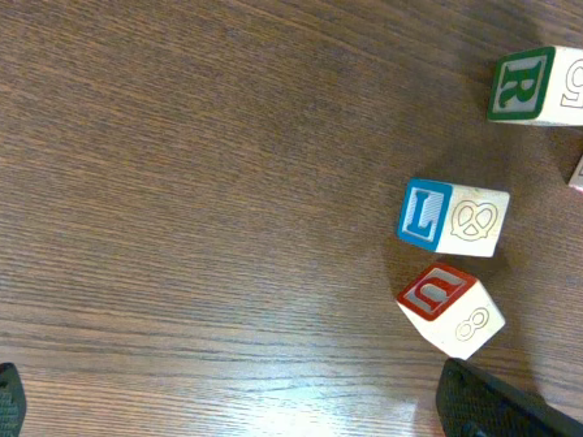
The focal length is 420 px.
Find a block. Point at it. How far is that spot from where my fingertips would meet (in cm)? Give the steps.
Where the fingertips would meet: at (230, 384), depth ≈ 9.5 cm
Block: at (549, 78), depth ≈ 17.4 cm
Forward = object depth - fingertip depth = 17.4 - 9.5 = 7.9 cm
Right of the fingertips ≈ 13.3 cm
Down from the fingertips ≈ -9.9 cm
Straight-line distance = sqrt(forward^2 + right^2 + down^2) = sqrt(7.9^2 + 13.3^2 + (-9.9)^2) = 18.4 cm
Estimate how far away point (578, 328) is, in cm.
25.3
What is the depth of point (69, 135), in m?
0.169
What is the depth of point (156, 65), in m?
0.170
